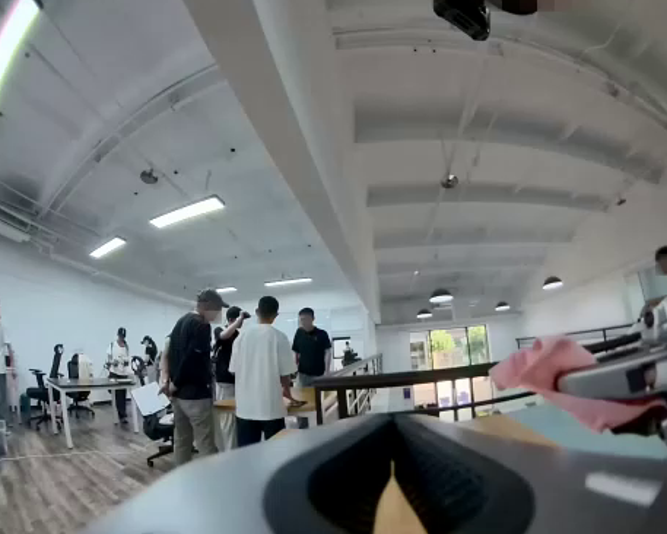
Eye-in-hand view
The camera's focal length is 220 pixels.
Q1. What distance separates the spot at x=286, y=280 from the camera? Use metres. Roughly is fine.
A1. about 5.5m

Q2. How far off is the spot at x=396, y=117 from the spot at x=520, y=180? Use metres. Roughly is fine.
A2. about 2.7m

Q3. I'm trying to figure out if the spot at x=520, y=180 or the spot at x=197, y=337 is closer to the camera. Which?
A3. the spot at x=197, y=337

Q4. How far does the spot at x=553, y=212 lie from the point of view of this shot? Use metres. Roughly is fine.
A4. about 3.6m

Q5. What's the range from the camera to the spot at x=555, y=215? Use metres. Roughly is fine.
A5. about 3.7m

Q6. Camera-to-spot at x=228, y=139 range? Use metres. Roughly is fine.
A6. about 2.8m

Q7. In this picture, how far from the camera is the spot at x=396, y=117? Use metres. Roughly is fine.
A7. about 2.5m

